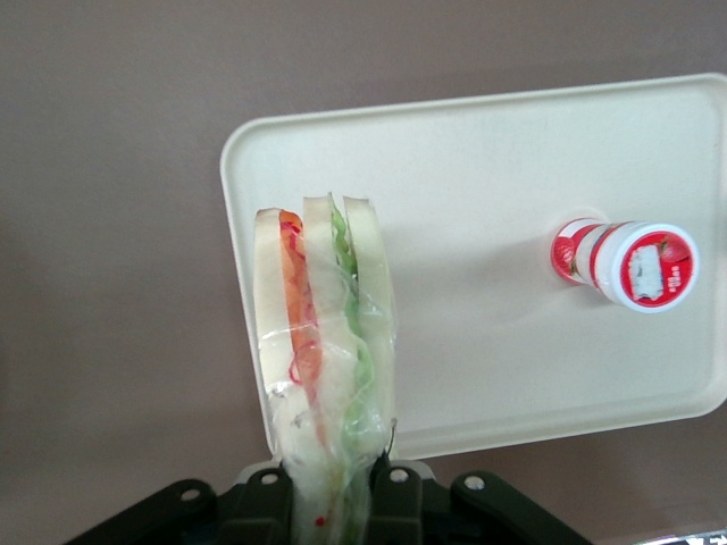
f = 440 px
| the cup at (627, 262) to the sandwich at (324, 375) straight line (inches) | 8 |
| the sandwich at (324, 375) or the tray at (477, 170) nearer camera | sandwich |
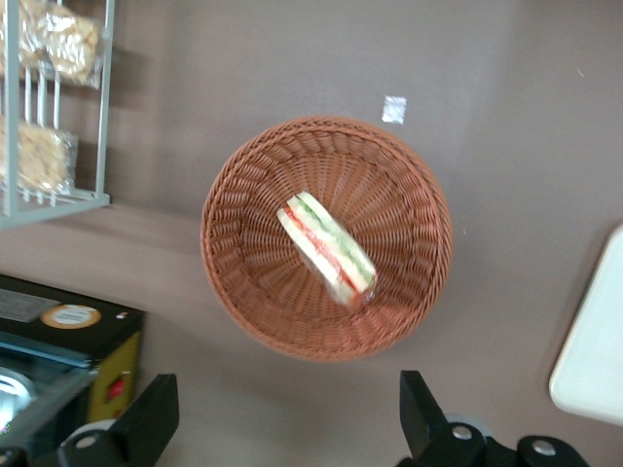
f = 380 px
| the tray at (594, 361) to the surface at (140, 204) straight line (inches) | 25 |
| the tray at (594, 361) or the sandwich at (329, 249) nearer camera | sandwich |
